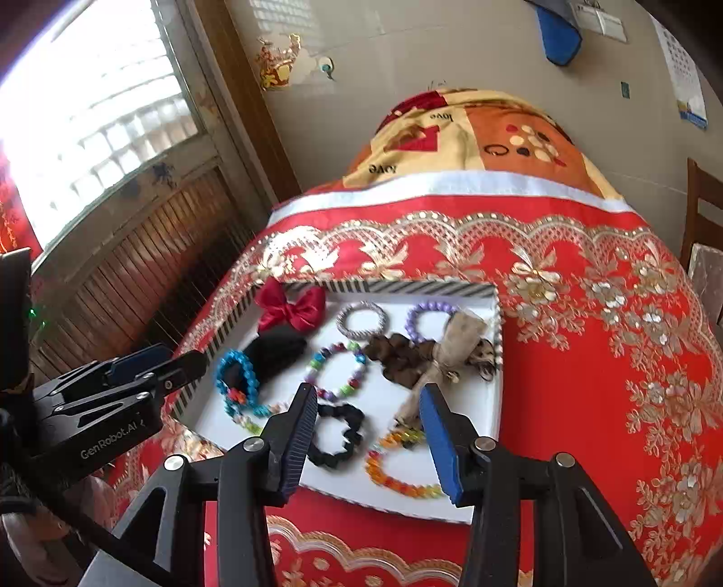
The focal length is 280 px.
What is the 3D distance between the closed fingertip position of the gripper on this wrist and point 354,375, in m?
0.144

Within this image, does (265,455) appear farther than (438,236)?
No

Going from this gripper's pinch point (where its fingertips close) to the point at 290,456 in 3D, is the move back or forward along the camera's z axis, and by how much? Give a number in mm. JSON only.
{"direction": "back", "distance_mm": 54}

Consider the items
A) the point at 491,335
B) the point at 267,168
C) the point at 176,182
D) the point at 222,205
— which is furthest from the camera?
the point at 267,168

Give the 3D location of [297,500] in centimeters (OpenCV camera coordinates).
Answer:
(-5.8, 15.7, 20.2)

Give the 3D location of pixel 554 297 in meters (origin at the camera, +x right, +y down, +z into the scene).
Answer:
(0.226, -0.027, 0.274)

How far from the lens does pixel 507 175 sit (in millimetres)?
355

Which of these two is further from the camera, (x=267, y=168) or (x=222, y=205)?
(x=267, y=168)

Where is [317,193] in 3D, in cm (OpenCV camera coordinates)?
(-8.9, -24.6, 49.4)

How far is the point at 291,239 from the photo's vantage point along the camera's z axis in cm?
47.8

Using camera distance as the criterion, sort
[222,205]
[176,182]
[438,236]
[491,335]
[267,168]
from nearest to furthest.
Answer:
[491,335] < [438,236] < [176,182] < [222,205] < [267,168]

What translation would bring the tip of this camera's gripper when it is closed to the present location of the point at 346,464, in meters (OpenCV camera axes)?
(-0.016, 0.087, 0.087)

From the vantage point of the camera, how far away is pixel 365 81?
0.517m

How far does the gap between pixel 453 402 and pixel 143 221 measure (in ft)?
2.029

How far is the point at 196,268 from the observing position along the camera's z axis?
22.02 inches

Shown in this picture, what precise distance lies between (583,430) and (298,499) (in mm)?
256

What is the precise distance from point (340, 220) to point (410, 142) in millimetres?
225

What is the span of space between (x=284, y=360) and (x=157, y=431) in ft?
0.671

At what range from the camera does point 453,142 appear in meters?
0.424

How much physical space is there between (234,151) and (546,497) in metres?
0.852

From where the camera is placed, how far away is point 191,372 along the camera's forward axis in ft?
0.503

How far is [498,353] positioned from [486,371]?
0.067ft

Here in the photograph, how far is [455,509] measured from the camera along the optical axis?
0.167 meters

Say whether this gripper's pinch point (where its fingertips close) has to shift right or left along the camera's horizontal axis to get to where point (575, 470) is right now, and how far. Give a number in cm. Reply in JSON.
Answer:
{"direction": "right", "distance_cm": 6.2}

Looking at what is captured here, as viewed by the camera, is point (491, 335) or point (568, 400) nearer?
point (568, 400)

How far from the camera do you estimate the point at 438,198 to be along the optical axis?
390 millimetres

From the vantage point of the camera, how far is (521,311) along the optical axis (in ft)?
0.907
